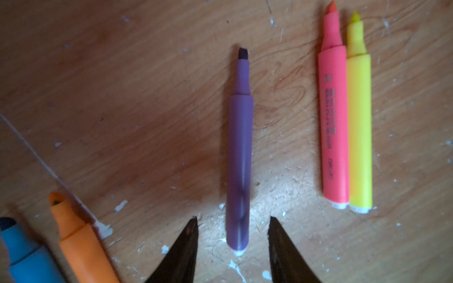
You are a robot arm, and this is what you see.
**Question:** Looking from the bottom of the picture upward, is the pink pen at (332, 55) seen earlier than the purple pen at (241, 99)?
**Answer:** No

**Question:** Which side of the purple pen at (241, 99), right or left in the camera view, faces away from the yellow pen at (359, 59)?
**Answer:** Left

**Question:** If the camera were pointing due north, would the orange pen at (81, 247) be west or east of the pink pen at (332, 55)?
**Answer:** West

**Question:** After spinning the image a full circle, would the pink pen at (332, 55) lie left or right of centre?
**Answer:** Right

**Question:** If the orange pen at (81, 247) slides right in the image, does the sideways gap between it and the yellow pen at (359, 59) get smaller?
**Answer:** Yes

